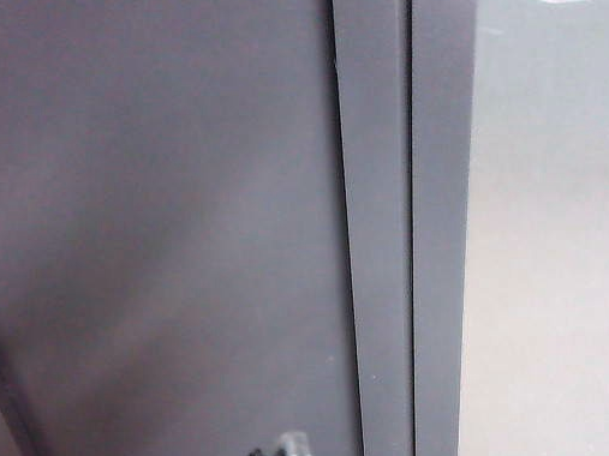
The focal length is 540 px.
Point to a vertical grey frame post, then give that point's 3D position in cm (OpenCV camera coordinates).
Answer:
(400, 237), at (4.4, 0.4, 24.9)

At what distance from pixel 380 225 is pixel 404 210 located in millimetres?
13

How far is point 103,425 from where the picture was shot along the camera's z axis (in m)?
0.329

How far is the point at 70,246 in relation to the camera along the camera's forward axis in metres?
0.278

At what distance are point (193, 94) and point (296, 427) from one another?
0.197 meters

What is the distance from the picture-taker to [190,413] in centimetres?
32.0

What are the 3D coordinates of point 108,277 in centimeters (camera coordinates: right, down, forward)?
(-10.0, 2.6, 28.4)

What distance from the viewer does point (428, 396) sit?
0.950ft

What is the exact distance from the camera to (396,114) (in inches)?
8.84

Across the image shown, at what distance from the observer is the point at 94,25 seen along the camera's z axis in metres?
0.232

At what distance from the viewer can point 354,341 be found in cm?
28.4

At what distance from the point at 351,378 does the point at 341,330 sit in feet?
0.107

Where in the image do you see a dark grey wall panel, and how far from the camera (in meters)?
(148, 227), 0.269 meters

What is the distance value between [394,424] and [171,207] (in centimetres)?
16.9

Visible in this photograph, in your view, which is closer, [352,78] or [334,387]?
[352,78]

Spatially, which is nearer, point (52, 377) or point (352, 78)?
point (352, 78)

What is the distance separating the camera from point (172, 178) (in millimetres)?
257

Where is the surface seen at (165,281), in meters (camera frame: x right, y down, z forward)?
(-0.071, 0.028, 0.282)
